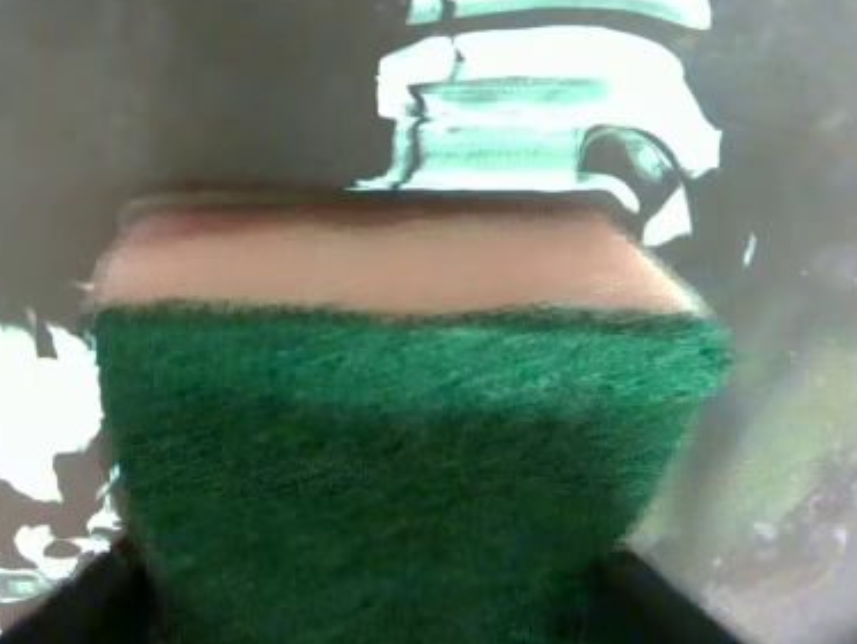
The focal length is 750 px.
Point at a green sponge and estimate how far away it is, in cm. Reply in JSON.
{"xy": [392, 468], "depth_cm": 7.3}
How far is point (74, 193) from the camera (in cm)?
8.1
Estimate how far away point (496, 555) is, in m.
0.079
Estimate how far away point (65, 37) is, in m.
0.076
